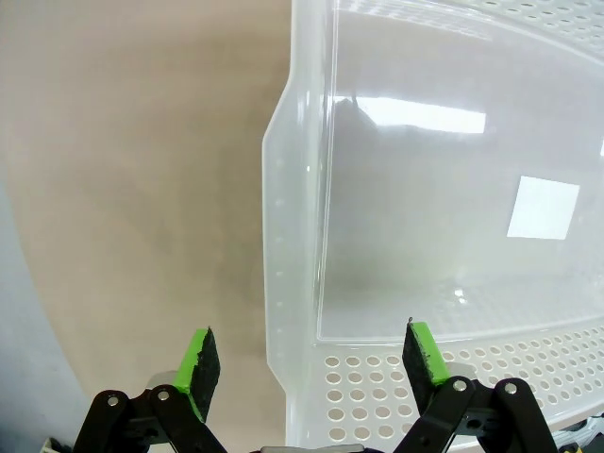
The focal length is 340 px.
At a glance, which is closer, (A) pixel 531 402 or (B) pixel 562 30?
(A) pixel 531 402

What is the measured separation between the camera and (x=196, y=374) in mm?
108

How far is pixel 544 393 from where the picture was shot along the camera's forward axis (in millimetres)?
152

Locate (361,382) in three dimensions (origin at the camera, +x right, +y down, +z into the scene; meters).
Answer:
(0.033, 0.082, 0.172)

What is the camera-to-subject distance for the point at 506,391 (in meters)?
0.08

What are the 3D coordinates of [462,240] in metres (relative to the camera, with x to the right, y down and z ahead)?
(0.086, 0.005, 0.168)

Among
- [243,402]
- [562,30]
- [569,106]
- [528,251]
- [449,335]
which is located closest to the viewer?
[562,30]

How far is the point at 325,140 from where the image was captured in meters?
0.15

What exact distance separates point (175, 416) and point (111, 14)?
169 millimetres

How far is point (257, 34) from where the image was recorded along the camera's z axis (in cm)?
12.8

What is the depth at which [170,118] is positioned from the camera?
14.3 cm

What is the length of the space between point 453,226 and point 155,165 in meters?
0.15

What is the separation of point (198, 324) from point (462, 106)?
7.23 inches

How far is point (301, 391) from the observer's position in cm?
12.0

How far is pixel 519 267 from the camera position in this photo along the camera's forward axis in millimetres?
176

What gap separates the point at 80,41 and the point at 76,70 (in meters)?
0.01

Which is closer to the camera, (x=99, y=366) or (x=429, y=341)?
(x=429, y=341)
